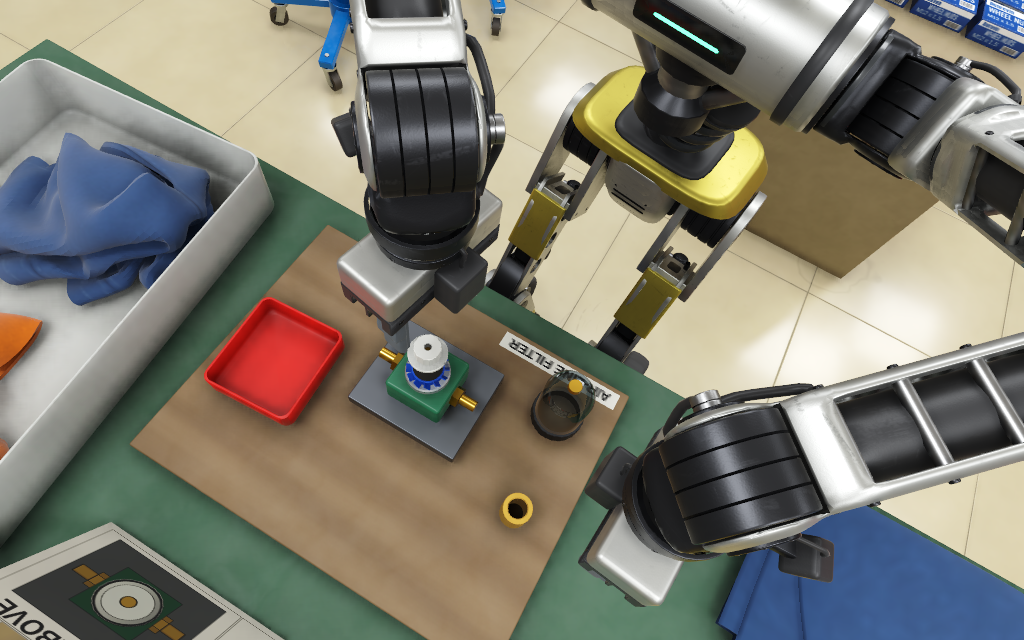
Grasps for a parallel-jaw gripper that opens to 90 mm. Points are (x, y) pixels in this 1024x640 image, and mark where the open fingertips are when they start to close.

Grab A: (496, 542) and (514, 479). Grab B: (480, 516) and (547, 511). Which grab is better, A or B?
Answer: A

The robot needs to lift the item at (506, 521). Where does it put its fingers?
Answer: [[505, 484], [507, 543]]

